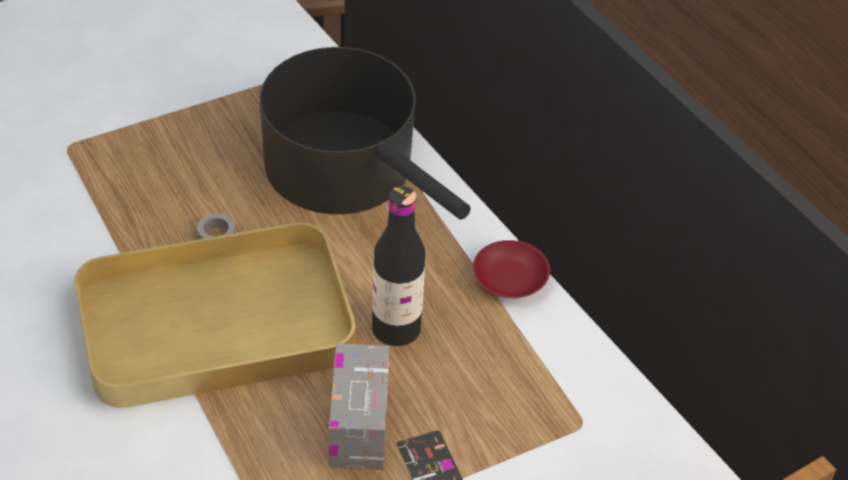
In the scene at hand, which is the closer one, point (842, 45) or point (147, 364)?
point (147, 364)

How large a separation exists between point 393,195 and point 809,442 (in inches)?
27.22

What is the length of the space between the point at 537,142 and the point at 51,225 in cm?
74.0

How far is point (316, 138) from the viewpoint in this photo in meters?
2.258

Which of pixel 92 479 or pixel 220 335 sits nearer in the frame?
pixel 92 479

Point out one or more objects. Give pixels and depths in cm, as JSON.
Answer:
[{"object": "tray", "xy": [212, 314], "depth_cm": 204.5}, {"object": "bottle", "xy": [398, 273], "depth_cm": 192.9}]

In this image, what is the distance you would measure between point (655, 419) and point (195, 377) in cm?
53.9

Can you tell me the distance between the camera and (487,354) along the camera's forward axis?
6.642 feet

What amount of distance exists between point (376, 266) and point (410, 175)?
15.8 centimetres

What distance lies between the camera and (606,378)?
2009 mm

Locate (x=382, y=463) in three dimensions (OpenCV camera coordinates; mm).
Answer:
(-47, 252, 1894)

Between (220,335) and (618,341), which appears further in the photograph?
(618,341)

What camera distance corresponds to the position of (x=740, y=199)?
2100 millimetres

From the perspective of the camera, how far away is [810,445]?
2184 mm

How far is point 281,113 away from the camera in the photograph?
7.369 ft

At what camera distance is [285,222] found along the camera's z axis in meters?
2.157

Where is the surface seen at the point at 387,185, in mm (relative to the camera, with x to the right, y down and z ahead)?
(-47, -70, 2167)

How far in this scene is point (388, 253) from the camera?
6.296 feet
